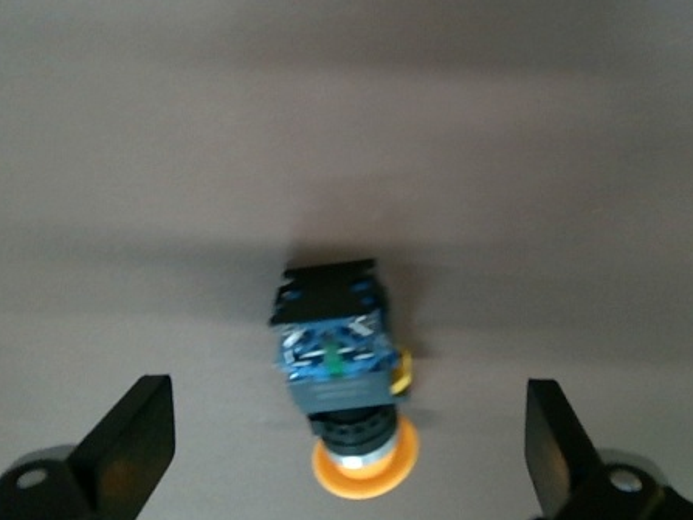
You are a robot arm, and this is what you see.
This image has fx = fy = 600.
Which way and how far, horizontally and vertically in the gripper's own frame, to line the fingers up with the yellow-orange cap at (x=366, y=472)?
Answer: Right 0.001m, down 0.047m.
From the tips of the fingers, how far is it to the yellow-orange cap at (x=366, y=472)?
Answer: 0.060m.
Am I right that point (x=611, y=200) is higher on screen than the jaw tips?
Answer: Yes.
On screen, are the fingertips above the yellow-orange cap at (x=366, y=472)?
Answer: Yes.
